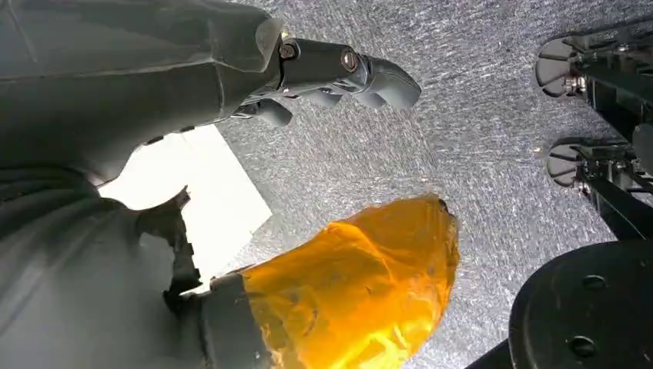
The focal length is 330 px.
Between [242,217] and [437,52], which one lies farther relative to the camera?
[242,217]

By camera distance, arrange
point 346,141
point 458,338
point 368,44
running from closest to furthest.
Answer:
1. point 368,44
2. point 346,141
3. point 458,338

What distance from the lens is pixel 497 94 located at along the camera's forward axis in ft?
2.077

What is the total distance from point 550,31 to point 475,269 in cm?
66.8

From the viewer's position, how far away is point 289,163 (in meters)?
1.137

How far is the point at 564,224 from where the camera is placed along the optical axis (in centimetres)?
72.9

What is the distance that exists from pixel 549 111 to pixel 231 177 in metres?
1.103

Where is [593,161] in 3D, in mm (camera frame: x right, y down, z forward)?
(480, -45, 599)

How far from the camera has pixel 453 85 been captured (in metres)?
0.666

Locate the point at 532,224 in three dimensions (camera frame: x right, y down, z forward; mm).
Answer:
(473, 91, 773)

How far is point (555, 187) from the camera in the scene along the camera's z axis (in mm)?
685

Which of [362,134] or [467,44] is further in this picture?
[362,134]

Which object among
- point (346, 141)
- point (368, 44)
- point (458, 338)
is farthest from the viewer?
point (458, 338)

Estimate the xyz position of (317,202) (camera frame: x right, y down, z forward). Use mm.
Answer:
(-52, 58, 1190)

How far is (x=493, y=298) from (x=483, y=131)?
583 mm

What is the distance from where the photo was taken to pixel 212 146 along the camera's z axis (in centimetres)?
128.6

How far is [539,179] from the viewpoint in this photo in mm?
693

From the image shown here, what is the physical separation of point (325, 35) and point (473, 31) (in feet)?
1.079

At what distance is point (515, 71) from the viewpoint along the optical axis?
0.589m

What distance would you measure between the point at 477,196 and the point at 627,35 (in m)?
0.419

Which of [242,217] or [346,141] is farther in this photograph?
[242,217]

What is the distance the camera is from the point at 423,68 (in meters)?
0.679

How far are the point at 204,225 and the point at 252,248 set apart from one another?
55.3 cm
